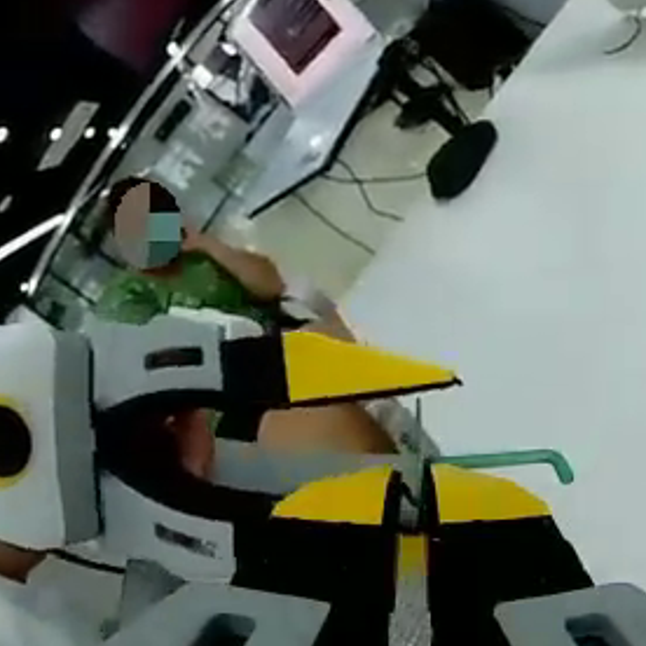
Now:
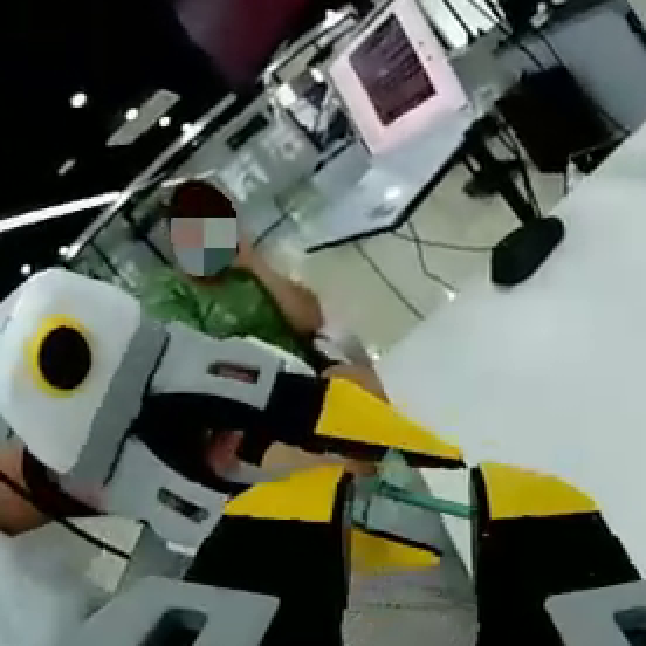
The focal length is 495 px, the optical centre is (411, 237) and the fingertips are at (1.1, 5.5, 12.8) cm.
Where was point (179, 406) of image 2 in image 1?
[132, 413]
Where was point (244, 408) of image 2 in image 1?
[202, 393]
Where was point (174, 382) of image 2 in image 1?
[117, 392]
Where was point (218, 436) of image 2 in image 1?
[185, 424]
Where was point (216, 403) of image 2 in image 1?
[170, 397]
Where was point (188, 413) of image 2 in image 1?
[146, 416]
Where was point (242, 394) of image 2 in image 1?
[193, 380]
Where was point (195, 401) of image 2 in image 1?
[147, 402]
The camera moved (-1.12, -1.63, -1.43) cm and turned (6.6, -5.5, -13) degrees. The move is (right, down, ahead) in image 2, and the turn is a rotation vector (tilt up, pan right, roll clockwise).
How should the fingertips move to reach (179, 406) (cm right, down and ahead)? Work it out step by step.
Match in image 1: (132, 413)
Lens distortion: too large to triangulate
Depth by eye ~ 17.5 cm
Right of the camera ~ -9.3 cm
Down from the camera ~ 6.8 cm
Offset = (right, down, depth) - fingertips = (-9.3, 6.8, 17.5) - (1.1, 5.5, 12.8) = (-10.4, 1.3, 4.7) cm
Would closing now pinch that exact spot? no
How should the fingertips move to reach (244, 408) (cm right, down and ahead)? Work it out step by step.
Match in image 1: (202, 393)
Lens distortion: too large to triangulate
Depth by eye ~ 16.4 cm
Right of the camera ~ -6.0 cm
Down from the camera ~ 6.2 cm
Offset = (right, down, depth) - fingertips = (-6.0, 6.2, 16.4) - (1.1, 5.5, 12.8) = (-7.1, 0.7, 3.6) cm
Would closing now pinch that exact spot? no
